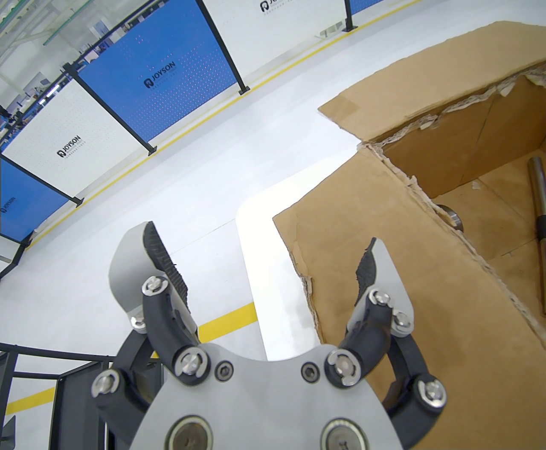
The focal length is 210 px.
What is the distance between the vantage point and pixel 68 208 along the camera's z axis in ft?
9.094

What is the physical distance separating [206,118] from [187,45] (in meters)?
0.709

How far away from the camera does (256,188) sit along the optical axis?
143.8 centimetres

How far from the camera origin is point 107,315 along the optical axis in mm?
1362

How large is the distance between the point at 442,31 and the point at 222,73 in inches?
85.92

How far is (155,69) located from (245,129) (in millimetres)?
1226

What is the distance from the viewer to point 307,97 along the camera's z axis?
1.802 meters

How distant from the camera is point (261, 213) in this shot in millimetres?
435

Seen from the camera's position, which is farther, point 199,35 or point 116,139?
point 116,139

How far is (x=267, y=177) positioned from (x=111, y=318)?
1.435 m

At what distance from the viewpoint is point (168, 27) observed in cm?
182.7

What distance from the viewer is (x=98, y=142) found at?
239.1 cm

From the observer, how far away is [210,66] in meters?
2.162

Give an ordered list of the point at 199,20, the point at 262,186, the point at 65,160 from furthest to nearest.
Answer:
the point at 65,160, the point at 199,20, the point at 262,186

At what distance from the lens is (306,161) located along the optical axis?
1.378 m

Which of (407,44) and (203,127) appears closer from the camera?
(407,44)

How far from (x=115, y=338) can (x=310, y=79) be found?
2.673 metres

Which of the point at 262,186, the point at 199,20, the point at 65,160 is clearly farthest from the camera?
the point at 65,160

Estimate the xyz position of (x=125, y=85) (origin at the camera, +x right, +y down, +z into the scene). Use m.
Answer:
(-1.498, -1.551, 2.065)

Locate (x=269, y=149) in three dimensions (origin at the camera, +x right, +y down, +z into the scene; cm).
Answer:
(3.4, -63.8, 161.3)

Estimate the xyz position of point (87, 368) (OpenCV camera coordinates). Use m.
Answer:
(-0.713, 0.556, 0.754)

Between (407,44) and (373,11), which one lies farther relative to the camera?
(373,11)

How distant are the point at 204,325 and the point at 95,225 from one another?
75.02 inches
